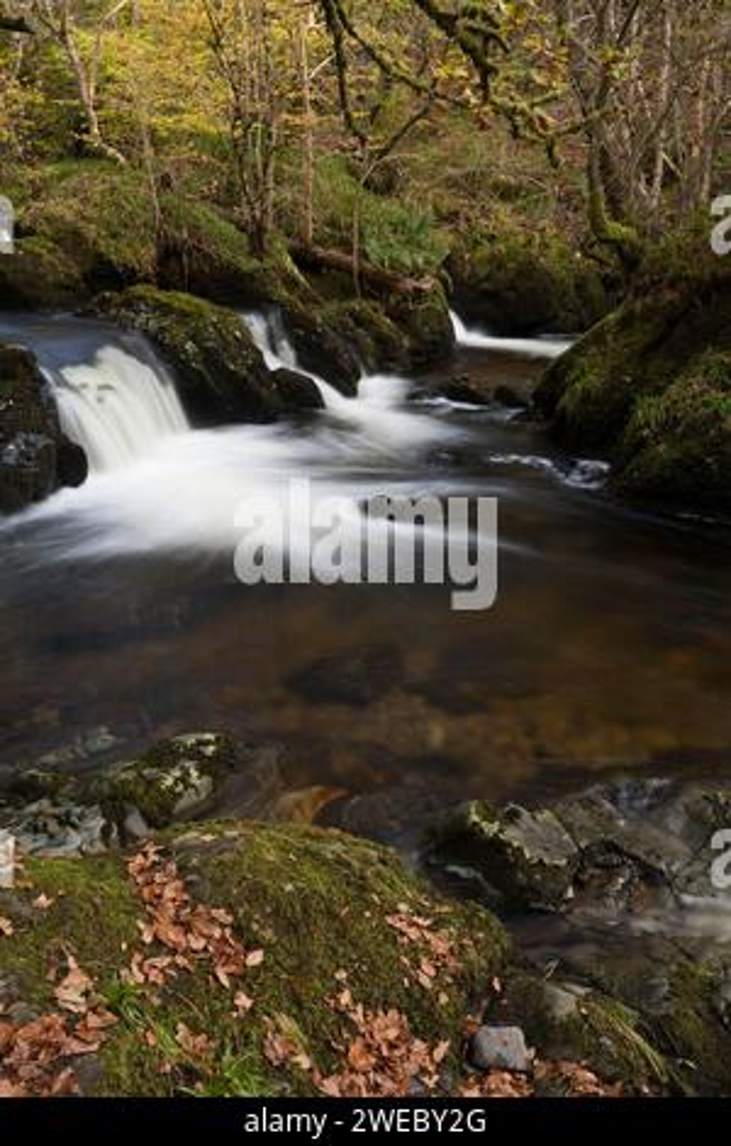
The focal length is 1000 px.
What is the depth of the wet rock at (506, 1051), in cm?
306.4
